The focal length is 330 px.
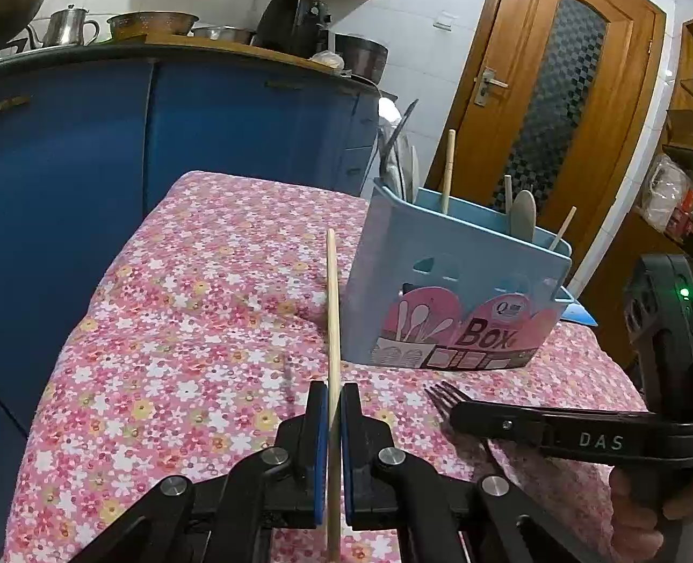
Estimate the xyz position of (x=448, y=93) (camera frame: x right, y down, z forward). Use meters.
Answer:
(0.456, -0.852, 1.263)

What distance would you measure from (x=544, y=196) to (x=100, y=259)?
1.56 m

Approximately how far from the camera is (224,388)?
16.9 cm

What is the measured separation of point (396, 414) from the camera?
186 millimetres

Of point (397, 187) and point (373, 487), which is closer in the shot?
point (373, 487)

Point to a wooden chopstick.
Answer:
(332, 326)

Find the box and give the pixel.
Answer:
[453, 294]

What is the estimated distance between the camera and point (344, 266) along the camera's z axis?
31.5 centimetres

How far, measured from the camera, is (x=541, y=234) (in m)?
0.26

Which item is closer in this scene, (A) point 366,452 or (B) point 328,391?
(A) point 366,452

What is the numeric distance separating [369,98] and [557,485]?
1293 mm

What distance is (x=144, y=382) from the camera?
0.506 ft

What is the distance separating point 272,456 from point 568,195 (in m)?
1.58

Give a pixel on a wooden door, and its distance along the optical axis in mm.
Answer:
[555,85], 1003 mm

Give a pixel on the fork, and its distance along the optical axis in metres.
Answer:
(439, 396), 0.205 metres

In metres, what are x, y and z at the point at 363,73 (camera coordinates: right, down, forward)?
(0.075, -0.852, 1.161)

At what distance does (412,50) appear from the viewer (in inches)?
48.11

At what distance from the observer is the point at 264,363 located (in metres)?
0.19

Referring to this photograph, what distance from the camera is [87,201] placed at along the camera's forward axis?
0.36m

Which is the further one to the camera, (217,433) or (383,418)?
(383,418)

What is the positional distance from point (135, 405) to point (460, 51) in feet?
5.29
